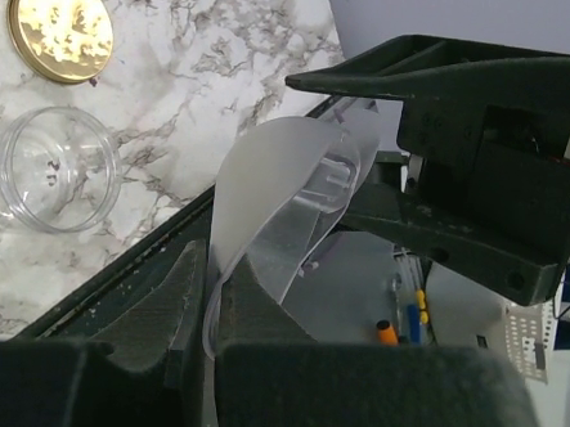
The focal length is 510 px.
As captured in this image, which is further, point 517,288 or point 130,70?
point 130,70

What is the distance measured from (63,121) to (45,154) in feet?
0.103

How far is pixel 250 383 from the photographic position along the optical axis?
0.032 metres

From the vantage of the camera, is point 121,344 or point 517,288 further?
point 517,288

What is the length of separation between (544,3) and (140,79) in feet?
1.704

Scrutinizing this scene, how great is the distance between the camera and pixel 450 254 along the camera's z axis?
23.2cm

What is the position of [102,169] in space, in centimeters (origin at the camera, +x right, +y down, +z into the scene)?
(-15.0, -3.6, 40.2)

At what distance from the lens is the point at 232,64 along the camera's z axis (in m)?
0.546

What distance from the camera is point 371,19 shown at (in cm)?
75.3

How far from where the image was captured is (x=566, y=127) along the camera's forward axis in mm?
214

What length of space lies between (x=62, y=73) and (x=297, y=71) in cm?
36.0

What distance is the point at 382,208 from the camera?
9.49 inches

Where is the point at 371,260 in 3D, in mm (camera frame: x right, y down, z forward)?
(135, 74, 820)

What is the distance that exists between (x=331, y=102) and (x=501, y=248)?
0.543 metres

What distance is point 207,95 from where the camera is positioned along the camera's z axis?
20.10 inches

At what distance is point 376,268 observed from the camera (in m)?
0.839

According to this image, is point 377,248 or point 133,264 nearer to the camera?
point 133,264

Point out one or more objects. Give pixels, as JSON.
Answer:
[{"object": "clear jar", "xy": [48, 174]}]
